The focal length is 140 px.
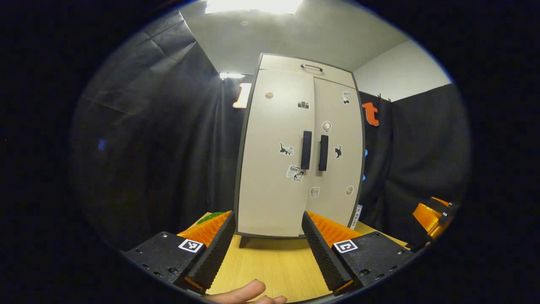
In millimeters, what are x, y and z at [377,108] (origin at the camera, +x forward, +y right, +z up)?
(819, 941, 436)

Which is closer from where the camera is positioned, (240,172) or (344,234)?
(344,234)

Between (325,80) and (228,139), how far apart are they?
0.82 m

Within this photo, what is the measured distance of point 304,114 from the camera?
44.1 cm

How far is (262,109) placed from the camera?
0.45m

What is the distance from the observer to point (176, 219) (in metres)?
0.56

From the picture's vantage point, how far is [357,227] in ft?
1.80

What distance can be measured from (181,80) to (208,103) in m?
0.40

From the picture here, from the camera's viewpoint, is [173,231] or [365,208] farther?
[365,208]

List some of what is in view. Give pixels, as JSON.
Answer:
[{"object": "shoe cabinet", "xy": [297, 147]}, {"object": "pale wooden table", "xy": [270, 266]}]

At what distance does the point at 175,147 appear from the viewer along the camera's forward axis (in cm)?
60.2

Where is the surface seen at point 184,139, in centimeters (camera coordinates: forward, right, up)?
(68.3, -49.8, 8.8)

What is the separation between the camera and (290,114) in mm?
441

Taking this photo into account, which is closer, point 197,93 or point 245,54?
point 197,93

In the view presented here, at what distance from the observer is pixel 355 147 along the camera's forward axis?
0.46 m

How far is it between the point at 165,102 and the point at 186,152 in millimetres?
380

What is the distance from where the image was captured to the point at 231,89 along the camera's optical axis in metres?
1.04

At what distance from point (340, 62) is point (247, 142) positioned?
70.69 inches
